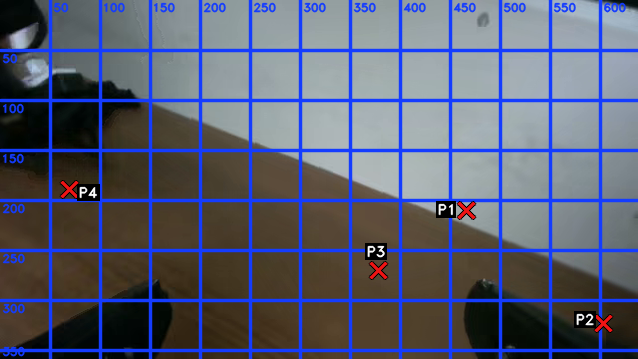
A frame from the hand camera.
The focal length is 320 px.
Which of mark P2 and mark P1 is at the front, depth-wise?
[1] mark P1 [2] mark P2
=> [2]
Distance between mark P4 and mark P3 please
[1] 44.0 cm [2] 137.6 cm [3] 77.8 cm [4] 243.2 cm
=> [1]
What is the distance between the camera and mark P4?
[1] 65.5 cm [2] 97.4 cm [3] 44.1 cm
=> [3]
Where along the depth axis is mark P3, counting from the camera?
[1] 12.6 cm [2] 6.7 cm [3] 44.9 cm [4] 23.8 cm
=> [3]
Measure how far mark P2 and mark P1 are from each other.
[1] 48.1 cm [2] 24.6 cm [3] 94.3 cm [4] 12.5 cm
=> [2]
